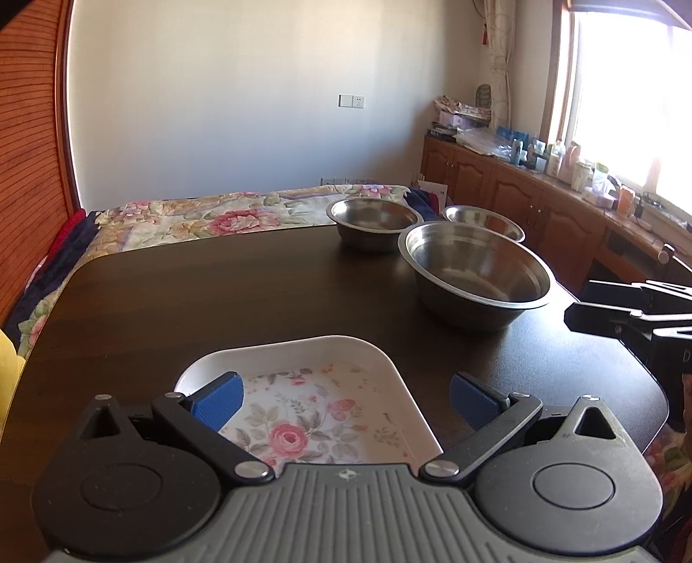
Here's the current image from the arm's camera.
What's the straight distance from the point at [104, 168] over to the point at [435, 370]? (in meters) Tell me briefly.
Approximately 2.3 m.

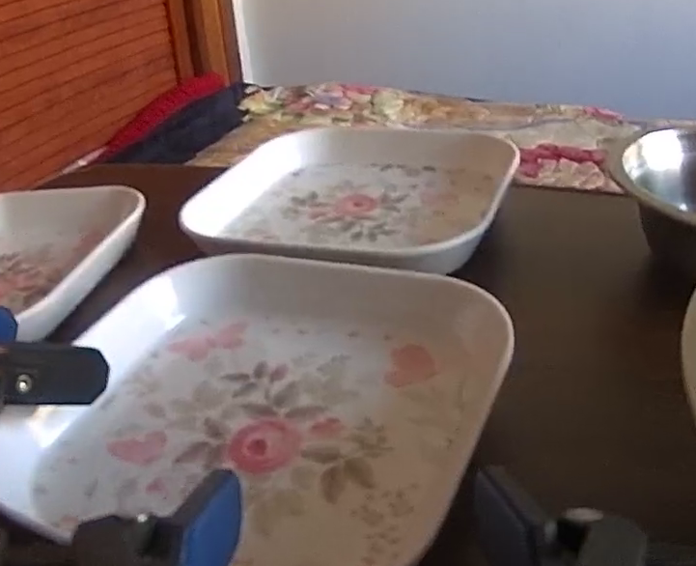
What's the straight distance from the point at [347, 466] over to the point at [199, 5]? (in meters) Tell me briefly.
Approximately 1.3 m.

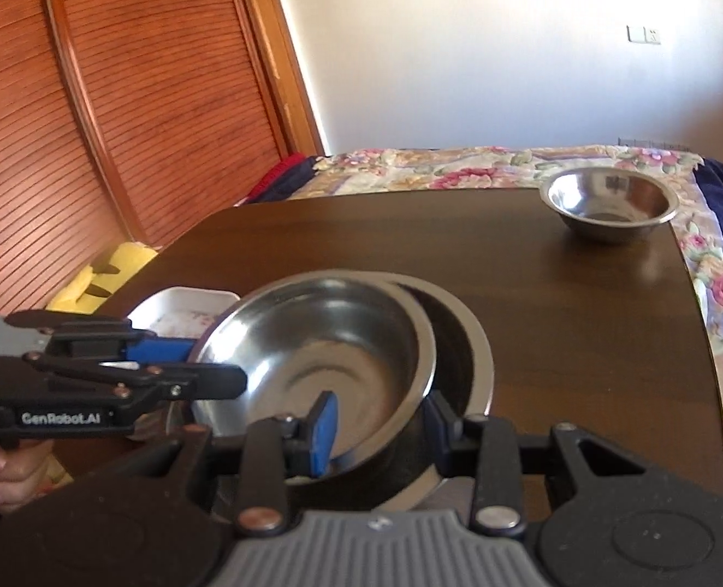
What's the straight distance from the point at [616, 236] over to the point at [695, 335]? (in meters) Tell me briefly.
Approximately 0.1 m.

